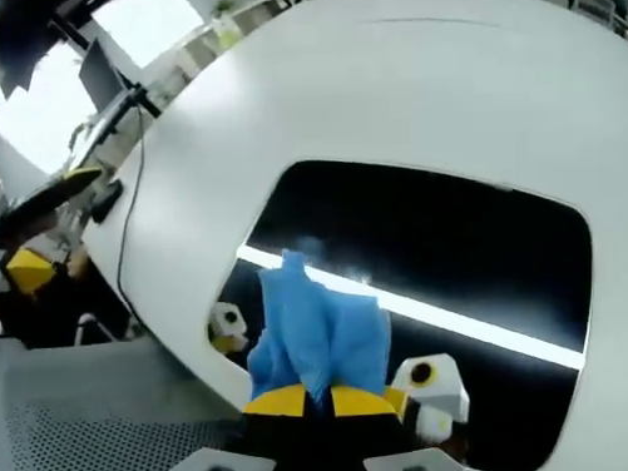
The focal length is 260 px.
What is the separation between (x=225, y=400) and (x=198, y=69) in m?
4.18

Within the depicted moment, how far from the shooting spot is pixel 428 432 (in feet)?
0.30

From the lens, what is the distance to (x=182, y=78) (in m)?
2.94

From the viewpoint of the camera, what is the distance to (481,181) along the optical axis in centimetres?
14.9

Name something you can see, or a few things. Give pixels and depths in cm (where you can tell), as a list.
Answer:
- mirror [444,244]
- grey mesh chair [80,450]
- cloth [317,326]: 11.3 cm

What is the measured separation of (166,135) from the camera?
436 millimetres

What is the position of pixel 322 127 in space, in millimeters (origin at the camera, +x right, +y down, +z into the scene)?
(9, -103, 236)

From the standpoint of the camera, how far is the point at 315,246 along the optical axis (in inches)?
6.64

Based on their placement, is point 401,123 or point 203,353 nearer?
point 203,353

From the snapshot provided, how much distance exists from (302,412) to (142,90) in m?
1.03

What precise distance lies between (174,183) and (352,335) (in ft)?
0.98

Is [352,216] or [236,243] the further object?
[236,243]

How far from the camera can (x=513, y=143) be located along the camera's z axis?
15.4 centimetres

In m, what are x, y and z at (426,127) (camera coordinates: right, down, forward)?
(0.092, -0.091, 0.191)

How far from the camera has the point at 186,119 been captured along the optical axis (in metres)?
0.43

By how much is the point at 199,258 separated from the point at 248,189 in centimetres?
7.4

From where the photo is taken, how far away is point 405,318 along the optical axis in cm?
12.6

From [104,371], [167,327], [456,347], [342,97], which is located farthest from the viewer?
[342,97]
